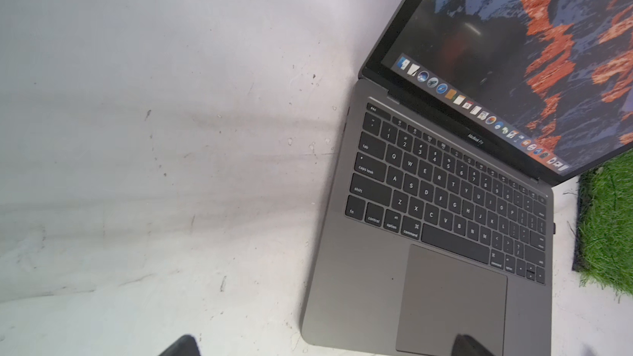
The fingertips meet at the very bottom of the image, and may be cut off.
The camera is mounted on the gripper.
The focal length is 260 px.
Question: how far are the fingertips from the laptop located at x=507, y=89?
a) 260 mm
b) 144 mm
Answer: a)

